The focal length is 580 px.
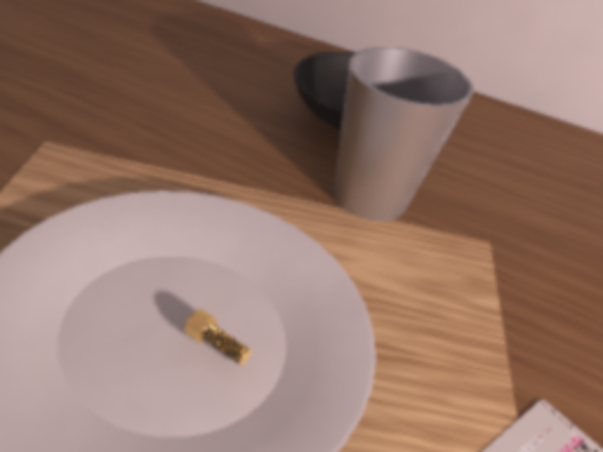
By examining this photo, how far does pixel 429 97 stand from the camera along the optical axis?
0.480 metres

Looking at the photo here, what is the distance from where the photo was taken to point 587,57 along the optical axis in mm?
662

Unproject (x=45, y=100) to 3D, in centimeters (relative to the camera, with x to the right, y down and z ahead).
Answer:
(-24.3, -11.9, 53.8)

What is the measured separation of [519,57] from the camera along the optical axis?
68.7 cm

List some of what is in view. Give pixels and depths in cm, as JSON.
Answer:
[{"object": "plate", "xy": [128, 368], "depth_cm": 32.9}, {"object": "cup", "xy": [394, 128], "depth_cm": 41.9}, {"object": "bolt", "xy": [215, 337], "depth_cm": 34.3}]

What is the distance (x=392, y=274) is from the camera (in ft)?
1.448

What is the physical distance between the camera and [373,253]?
0.456 m

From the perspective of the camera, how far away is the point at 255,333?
368mm

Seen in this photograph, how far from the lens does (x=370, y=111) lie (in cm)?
42.0

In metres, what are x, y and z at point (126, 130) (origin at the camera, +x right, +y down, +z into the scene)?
(-0.161, -0.086, 0.523)

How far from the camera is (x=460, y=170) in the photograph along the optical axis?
22.51 inches
